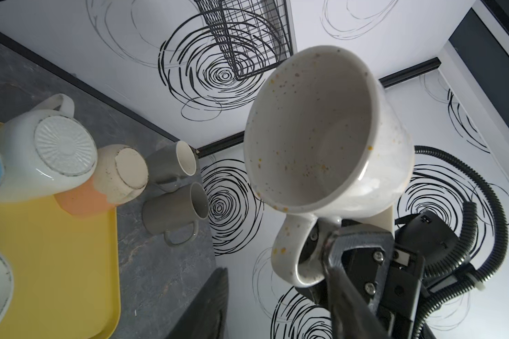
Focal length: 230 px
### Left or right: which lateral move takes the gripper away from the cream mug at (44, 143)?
right

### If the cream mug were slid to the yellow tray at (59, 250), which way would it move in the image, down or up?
down

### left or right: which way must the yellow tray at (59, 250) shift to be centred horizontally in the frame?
right

